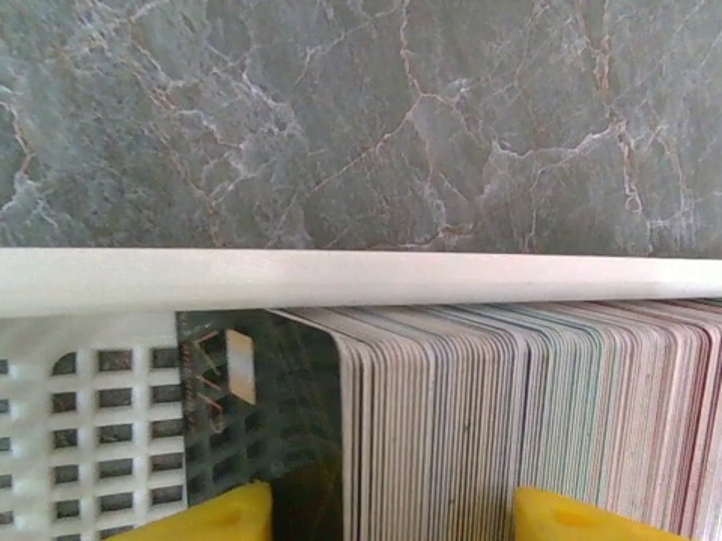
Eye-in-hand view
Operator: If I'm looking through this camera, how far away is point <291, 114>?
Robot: 12.1cm
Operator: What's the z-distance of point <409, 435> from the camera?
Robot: 7.6cm
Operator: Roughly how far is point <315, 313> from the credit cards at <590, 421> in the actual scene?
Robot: 4.7cm
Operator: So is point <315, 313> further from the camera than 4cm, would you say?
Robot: yep
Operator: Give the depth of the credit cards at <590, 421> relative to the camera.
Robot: 9.1cm
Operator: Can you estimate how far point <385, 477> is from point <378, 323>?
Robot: 2.1cm
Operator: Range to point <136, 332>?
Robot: 8.8cm
